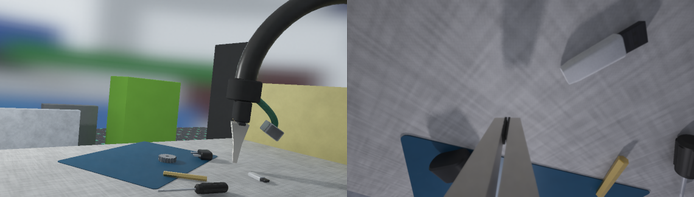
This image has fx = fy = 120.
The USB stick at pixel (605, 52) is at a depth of 0.069 meters.
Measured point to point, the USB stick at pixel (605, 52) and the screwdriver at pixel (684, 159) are 0.137 meters apart.
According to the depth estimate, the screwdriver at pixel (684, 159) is 0.112 meters from the camera.
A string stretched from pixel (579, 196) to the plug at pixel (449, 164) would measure 0.184 meters.
